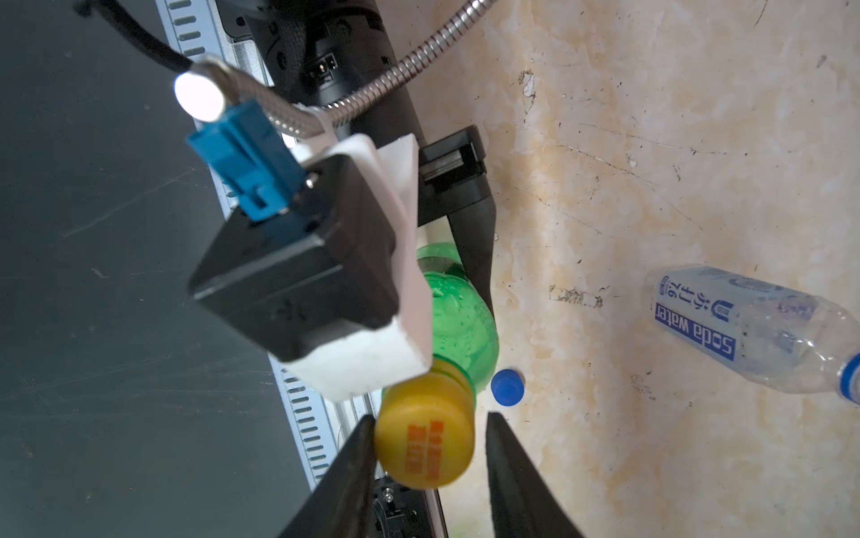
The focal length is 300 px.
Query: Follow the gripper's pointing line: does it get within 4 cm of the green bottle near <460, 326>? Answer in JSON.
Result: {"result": true}
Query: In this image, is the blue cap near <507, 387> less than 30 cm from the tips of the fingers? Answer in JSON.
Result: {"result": true}
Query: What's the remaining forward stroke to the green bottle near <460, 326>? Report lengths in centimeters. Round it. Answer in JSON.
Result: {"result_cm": 4}
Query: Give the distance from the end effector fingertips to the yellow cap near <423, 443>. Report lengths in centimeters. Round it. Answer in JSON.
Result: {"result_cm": 1}
